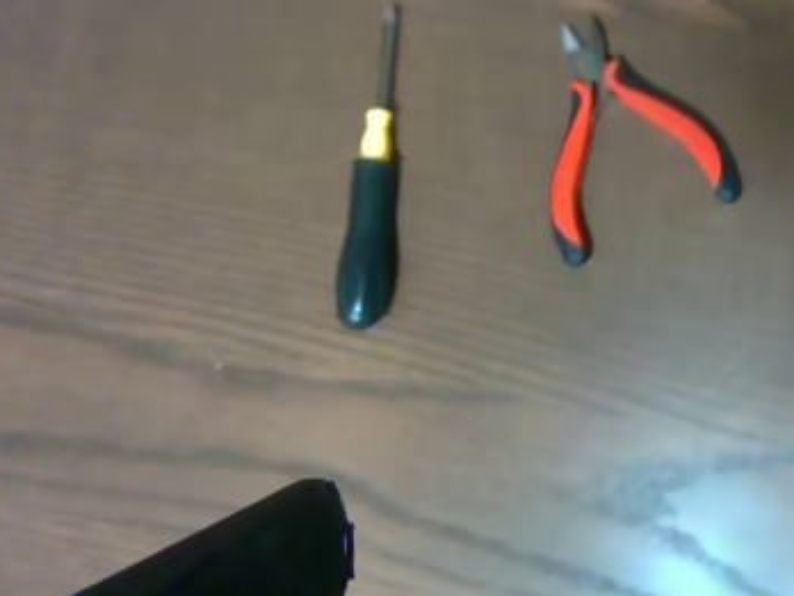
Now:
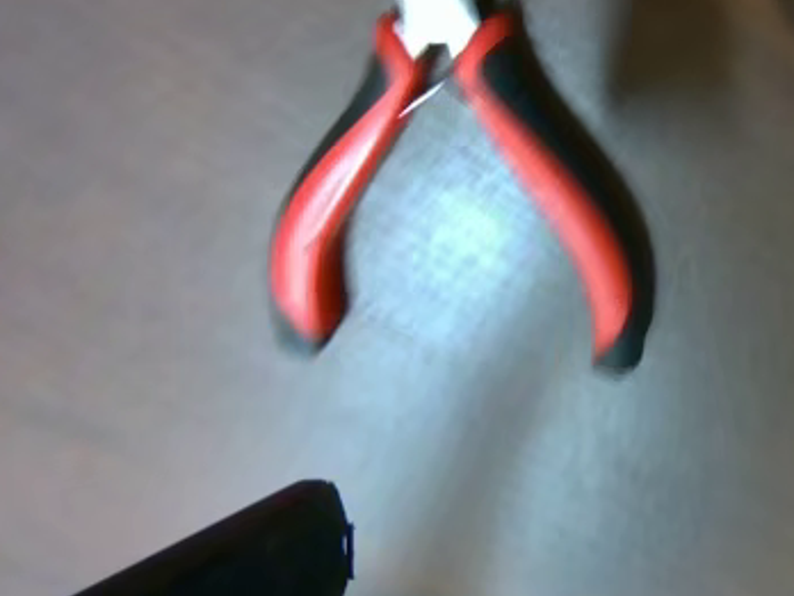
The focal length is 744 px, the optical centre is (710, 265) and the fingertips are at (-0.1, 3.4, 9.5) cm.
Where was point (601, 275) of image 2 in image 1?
[697, 140]
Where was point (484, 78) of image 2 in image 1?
[618, 78]
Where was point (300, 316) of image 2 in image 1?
[571, 236]
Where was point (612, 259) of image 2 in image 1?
[699, 132]
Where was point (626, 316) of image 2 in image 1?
[721, 168]
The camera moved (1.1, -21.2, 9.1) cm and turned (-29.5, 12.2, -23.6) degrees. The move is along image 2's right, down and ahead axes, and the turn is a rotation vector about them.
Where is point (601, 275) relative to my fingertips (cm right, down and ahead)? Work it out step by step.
Match in image 1: (697, 140)
Lens distortion: small
Without the rotation = (697, 140) rotated by (29.5, -12.2, 23.6) degrees = (674, -366)
Shift in y = -366 - 275 = -641 px
Pixels from centre = -366 - 265 = -631 px
Depth = (focal length · move down - pixels from centre · move ahead) / shift = (744 · (-21.2) - (-631) · 9.1) / (-641) = (-15772.8 - (-5742.1)) / (-641) = -10030.7 / (-641) = 15.6 cm
Right of the camera = (x - centre x) · depth / focal length = (601 - 710) · 15.6 / 744 = -2.3 cm
Down from the camera = (y - centre y) · depth / focal length = (275 - 265) · 15.6 / 744 = 0.2 cm
Offset = (right, down, depth) - fingertips = (-2.3, 0.2, 15.6) - (-0.1, 3.4, 9.5) = (-2.2, -3.2, 6.1) cm
Is that point where the fingertips would close? no
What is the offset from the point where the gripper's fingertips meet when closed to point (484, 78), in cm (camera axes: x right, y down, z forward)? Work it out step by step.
Match in image 1: (618, 78)
Lens distortion: small
Without the rotation = (618, 78) rotated by (29.5, -12.2, 23.6) degrees = (608, -533)
Shift in y = -533 - 78 = -611 px
Pixels from centre = -533 - 265 = -798 px
Depth = (focal length · move down - pixels from centre · move ahead) / shift = (744 · (-21.2) - (-798) · 9.1) / (-611) = (-15772.8 - (-7261.8)) / (-611) = -8511 / (-611) = 13.9 cm
Right of the camera = (x - centre x) · depth / focal length = (484 - 710) · 13.9 / 744 = -4.2 cm
Down from the camera = (y - centre y) · depth / focal length = (78 - 265) · 13.9 / 744 = -3.5 cm
Offset = (right, down, depth) - fingertips = (-4.2, -3.5, 13.9) - (-0.1, 3.4, 9.5) = (-4.1, -6.9, 4.4) cm
Is that point where the fingertips would close? no
